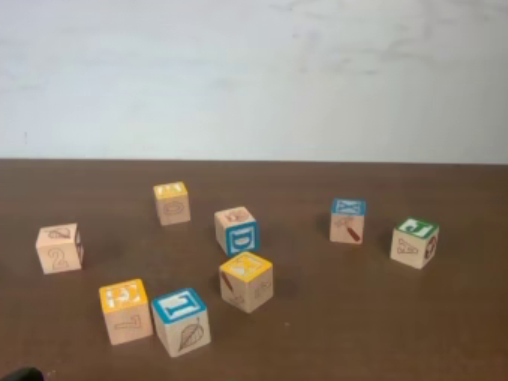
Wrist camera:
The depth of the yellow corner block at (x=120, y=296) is 342 millimeters.
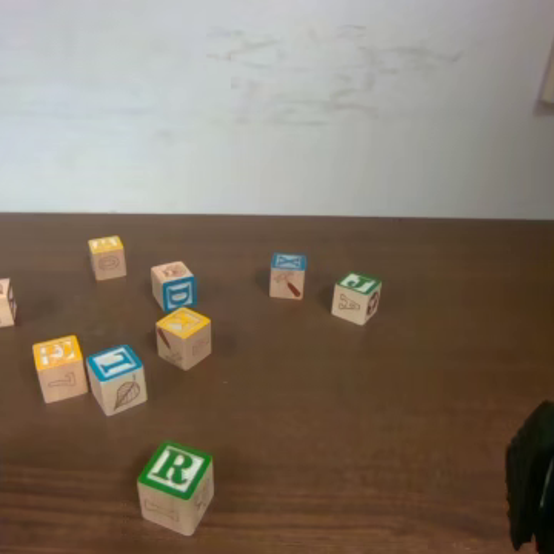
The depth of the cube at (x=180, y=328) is 367 millimeters.
